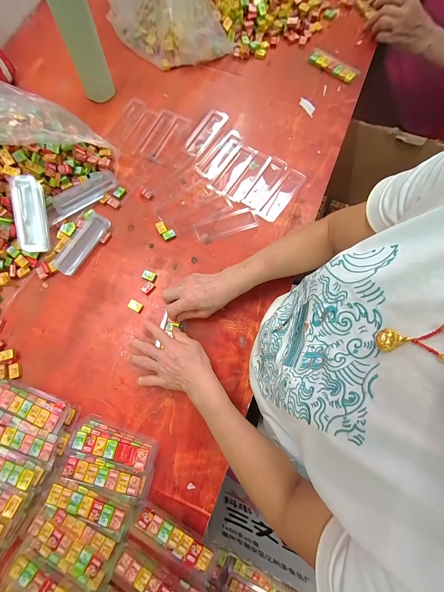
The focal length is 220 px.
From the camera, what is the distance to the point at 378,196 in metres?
0.30

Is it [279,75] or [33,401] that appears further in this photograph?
[279,75]

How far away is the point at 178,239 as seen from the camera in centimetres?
47.0

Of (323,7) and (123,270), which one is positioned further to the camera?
(323,7)

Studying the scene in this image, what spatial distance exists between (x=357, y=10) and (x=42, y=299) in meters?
1.09

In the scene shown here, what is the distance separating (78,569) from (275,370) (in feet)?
1.32

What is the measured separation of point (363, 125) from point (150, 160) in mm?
624

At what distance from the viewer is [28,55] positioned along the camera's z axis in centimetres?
59.8

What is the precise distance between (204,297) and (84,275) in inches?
10.36

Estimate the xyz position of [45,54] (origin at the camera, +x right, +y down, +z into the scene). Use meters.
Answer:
(-0.457, -0.610, 0.600)

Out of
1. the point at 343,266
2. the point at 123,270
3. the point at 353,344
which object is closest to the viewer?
the point at 353,344

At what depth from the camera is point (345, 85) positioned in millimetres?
621

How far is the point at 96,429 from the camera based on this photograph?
13.06 inches

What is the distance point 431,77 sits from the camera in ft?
2.27

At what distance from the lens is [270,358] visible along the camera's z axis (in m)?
0.32

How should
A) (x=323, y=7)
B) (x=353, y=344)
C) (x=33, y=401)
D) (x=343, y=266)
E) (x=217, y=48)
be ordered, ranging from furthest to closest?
(x=323, y=7)
(x=217, y=48)
(x=33, y=401)
(x=343, y=266)
(x=353, y=344)

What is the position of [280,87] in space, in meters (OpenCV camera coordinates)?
(0.135, -0.498, 0.605)

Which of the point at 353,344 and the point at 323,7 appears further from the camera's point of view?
the point at 323,7

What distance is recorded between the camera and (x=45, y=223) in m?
0.44

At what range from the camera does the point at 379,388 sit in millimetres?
177

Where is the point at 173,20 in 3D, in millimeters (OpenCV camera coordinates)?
(-117, -619, 565)

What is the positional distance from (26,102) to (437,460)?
786 millimetres

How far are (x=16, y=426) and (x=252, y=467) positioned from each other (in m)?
0.38
